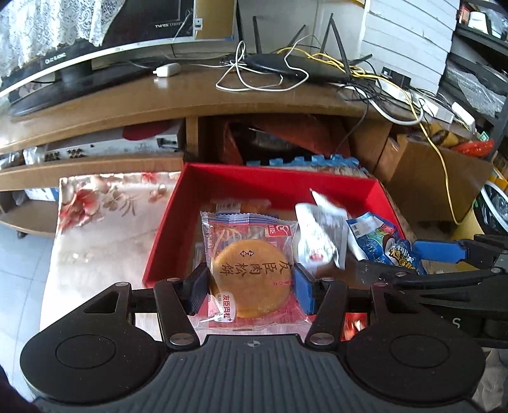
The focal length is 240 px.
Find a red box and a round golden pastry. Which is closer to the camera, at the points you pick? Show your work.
Red box: pixel (202, 182), depth ≈ 32.9 cm
Round golden pastry: pixel (251, 270), depth ≈ 13.6 cm
Compare the depths: 13.6 < 32.9
Closer to the camera: round golden pastry
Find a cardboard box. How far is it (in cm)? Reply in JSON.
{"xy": [408, 166], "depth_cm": 41.8}
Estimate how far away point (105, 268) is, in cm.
25.7
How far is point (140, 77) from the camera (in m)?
0.43
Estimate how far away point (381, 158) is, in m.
0.51
